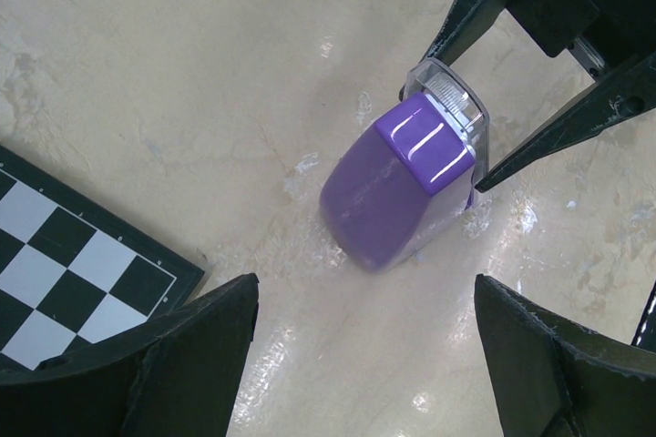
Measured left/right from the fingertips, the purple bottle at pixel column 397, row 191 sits 1.3 centimeters right.
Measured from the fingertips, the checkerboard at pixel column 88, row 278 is 26.6 centimeters away.
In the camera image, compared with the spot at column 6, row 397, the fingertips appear higher.
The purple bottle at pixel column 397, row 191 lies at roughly 17.0 centimeters from the camera.
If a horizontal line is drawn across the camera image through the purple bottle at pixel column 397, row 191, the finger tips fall below it.
